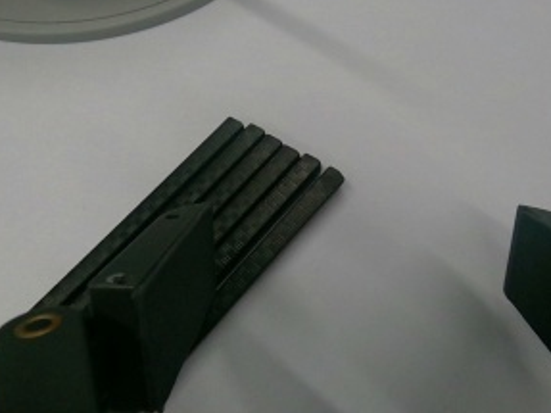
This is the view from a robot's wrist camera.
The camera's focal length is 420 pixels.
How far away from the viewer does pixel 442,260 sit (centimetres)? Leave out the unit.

11.2

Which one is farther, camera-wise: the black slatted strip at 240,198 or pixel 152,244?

black slatted strip at 240,198

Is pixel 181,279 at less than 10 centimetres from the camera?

yes

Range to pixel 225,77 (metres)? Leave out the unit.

0.146

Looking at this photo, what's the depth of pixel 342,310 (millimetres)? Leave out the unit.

108

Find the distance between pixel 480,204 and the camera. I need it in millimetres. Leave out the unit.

119

